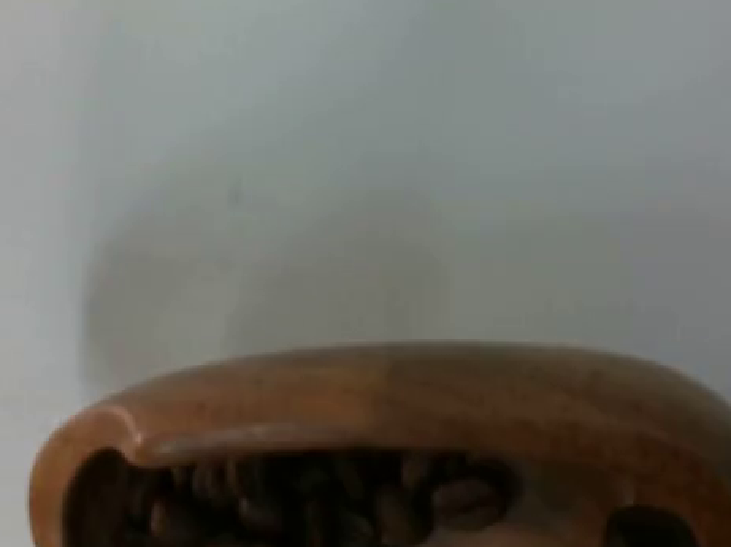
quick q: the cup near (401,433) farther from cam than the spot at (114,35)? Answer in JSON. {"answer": false}
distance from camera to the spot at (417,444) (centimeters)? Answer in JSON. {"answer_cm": 10.6}
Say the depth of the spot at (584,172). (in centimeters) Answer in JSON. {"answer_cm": 15.7}
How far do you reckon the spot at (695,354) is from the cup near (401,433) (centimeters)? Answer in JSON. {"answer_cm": 7.6}
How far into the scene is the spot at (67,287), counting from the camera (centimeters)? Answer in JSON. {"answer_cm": 16.1}
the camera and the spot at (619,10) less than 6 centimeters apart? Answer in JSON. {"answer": false}
